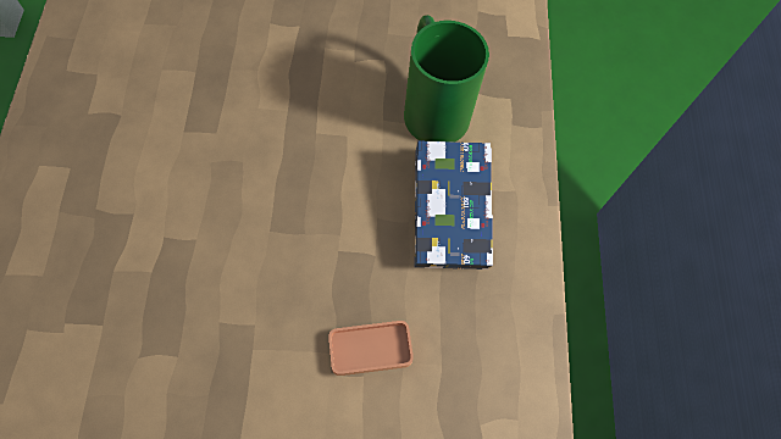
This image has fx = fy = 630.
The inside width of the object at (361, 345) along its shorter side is 1.4 inches.
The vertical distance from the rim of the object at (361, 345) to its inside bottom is 0.3 inches.
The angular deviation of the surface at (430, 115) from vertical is 0 degrees.
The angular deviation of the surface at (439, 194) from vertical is 80 degrees.
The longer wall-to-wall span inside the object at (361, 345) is 2.7 inches.
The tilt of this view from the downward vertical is 23 degrees.
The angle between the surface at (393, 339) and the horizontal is 0 degrees.
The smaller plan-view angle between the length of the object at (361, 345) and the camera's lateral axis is 8 degrees.
